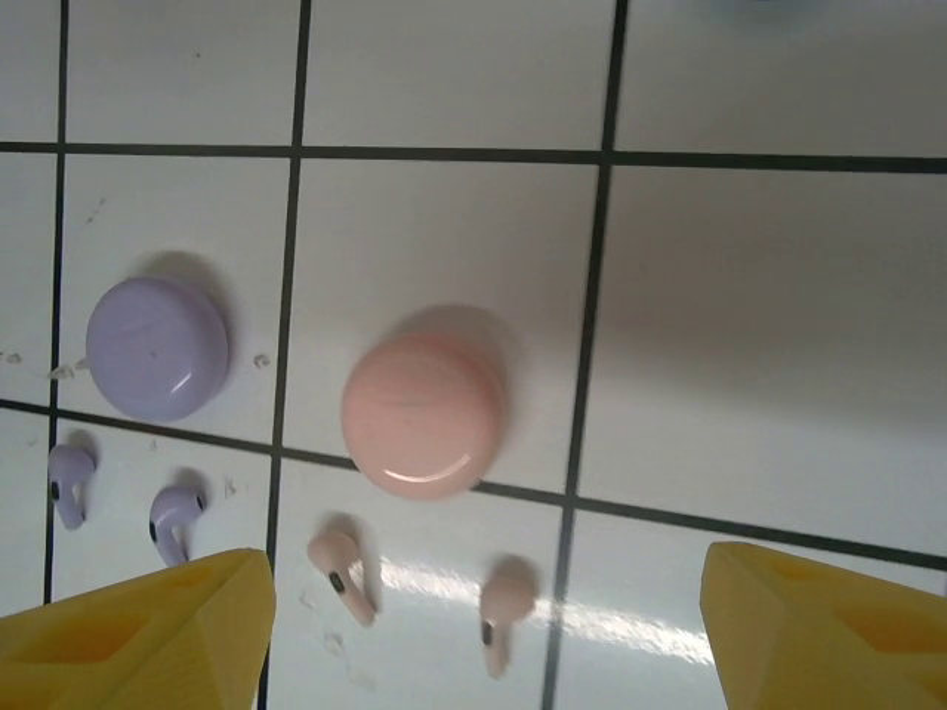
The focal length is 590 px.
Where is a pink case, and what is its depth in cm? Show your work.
Position in the image: (425, 413)
Endpoints: (422, 499), (430, 331)
Apparent span = sqrt((430 - 422)^2 + (499 - 331)^2) = 168 px
True span: about 4.9 cm
Distance from the camera = focal length * true span / apparent span = 590 * 4.9 / 168 = 17.2 cm
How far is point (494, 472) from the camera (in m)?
0.179
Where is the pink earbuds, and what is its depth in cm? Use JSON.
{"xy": [344, 568], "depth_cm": 18.7}
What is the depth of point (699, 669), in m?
0.166
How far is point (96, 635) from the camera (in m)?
0.071
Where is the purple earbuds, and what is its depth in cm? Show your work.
Position in the image: (73, 479)
Endpoints: (71, 445), (71, 528)
Apparent span = 528 - 445 = 83 px
True span: about 3.2 cm
Distance from the camera = focal length * true span / apparent span = 590 * 3.2 / 83 = 22.7 cm
